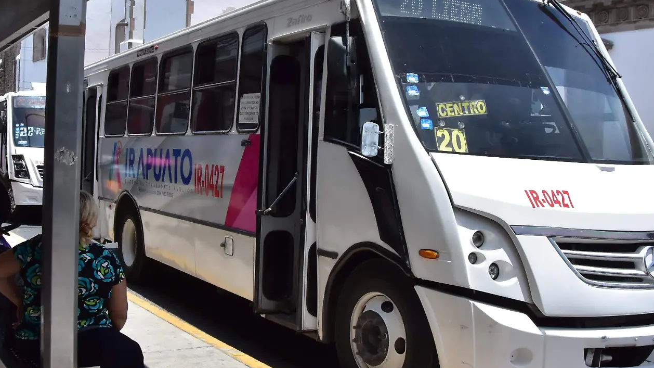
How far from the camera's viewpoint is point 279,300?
6.29 metres

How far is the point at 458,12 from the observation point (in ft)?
17.5

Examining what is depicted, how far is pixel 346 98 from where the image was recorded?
527 cm

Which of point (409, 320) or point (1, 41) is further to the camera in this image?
point (1, 41)

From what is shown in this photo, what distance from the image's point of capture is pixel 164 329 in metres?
6.75

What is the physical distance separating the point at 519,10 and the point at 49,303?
12.6 ft

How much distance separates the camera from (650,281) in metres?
4.54

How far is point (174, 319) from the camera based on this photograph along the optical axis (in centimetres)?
728

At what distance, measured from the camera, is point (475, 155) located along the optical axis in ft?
15.2

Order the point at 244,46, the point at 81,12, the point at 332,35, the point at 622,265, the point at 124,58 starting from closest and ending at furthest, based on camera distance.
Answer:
the point at 81,12 → the point at 622,265 → the point at 332,35 → the point at 244,46 → the point at 124,58

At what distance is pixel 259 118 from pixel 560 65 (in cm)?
245

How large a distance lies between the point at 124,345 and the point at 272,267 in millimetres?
2305

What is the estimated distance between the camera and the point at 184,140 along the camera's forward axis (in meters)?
7.93

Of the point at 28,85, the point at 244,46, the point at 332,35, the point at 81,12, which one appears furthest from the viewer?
the point at 28,85

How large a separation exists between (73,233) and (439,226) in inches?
77.8

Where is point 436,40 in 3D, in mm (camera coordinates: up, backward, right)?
(953, -5143, 727)

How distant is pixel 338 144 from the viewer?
17.4 feet

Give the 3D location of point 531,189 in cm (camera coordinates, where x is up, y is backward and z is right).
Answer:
(-3, -445, 117)

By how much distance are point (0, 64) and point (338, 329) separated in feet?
197

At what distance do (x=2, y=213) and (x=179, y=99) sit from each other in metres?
2.96

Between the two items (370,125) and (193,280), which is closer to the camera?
(370,125)

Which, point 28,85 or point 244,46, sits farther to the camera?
point 28,85

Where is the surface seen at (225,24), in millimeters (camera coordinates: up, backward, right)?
(1524, -7268, -971)
